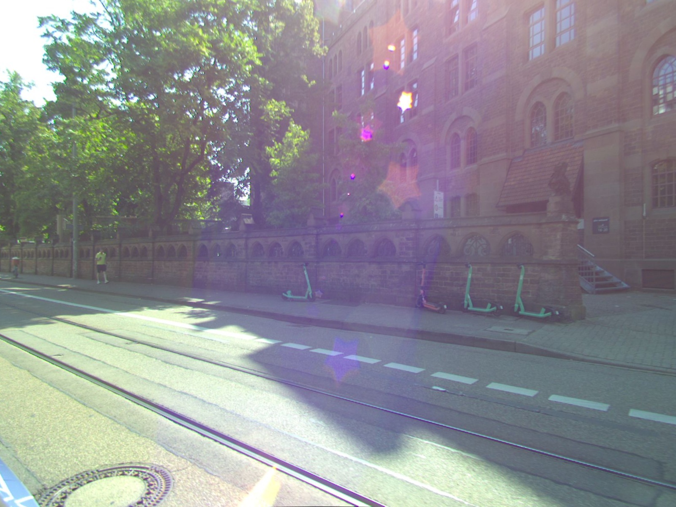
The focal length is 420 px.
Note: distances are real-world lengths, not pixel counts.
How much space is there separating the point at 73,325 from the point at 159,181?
13327 millimetres

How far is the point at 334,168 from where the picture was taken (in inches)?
1435

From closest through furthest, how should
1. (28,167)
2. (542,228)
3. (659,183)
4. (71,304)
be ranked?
(542,228) < (71,304) < (659,183) < (28,167)

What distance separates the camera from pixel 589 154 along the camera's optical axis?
16.6 metres

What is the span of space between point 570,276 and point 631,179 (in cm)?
946

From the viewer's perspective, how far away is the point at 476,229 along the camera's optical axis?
10.2m

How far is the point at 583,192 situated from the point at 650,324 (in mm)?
9871

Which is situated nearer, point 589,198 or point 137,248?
point 589,198

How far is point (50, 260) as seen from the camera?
2883 centimetres

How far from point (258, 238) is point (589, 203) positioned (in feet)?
41.8

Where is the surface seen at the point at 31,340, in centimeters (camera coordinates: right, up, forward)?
(-567, -156, 762)

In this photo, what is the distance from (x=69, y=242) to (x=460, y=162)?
80.6ft

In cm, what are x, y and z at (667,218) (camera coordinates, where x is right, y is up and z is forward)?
(1115, 116, 1467)

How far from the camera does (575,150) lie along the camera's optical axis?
1719cm

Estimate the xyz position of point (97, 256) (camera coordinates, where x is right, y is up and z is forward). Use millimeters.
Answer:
(-12448, -150, 21453)

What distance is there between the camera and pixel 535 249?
9.45 metres

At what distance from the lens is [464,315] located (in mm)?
9778

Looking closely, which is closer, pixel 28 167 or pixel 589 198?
pixel 589 198

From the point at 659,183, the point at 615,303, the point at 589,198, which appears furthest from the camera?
the point at 589,198

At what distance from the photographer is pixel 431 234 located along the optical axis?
36.0ft

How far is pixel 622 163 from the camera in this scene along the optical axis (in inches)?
619

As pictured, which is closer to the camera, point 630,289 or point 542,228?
point 542,228

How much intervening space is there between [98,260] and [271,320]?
49.3 ft
